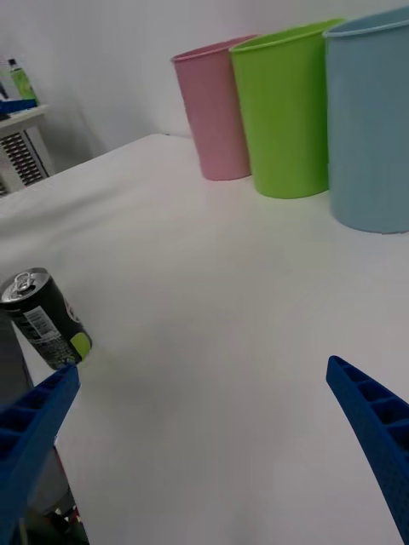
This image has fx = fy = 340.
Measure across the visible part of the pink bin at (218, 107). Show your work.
True size: about 26.8 cm
Edge pixels: (212, 44), (248, 175)
Apparent size = sqrt((248 - 212)^2 + (175 - 44)^2) = 136 px
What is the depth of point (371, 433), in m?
0.101
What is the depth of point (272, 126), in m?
0.491
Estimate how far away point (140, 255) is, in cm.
51.7
